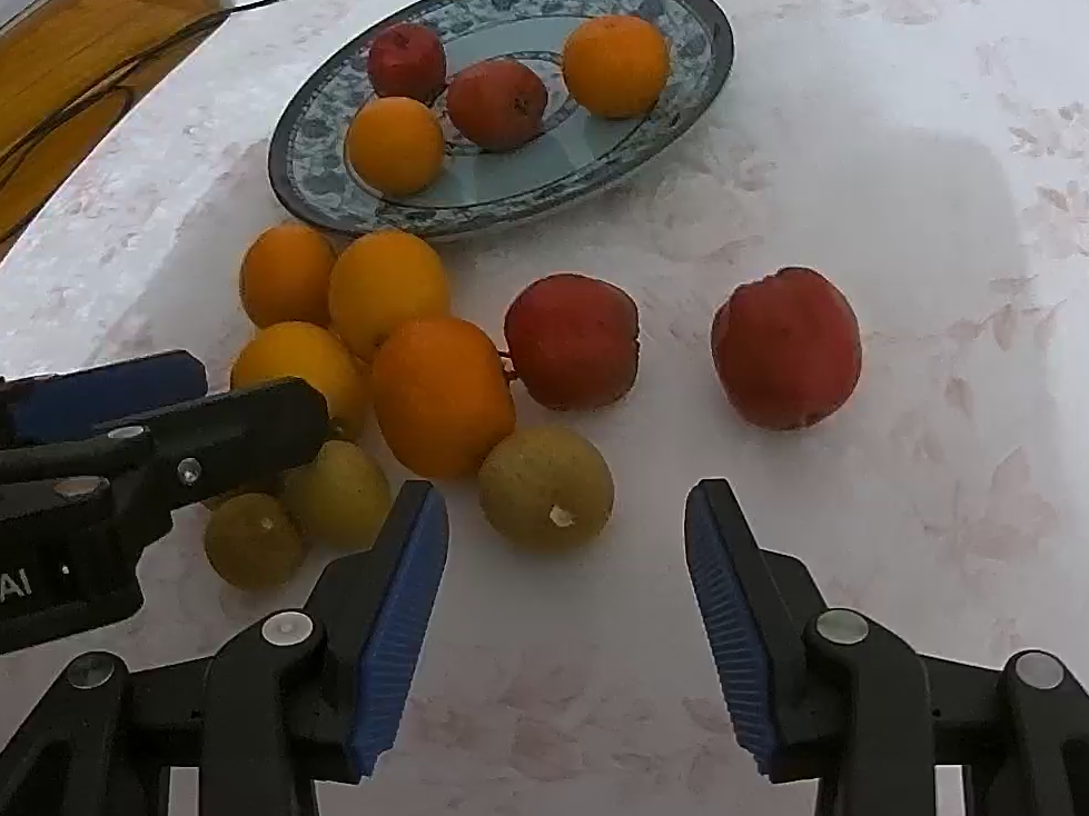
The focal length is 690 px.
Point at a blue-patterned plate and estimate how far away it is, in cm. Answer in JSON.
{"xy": [522, 13], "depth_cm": 28.6}
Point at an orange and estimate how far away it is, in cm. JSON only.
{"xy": [442, 400], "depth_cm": 14.0}
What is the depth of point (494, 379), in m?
0.144
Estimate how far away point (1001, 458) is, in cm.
12.8
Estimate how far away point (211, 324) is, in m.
0.214
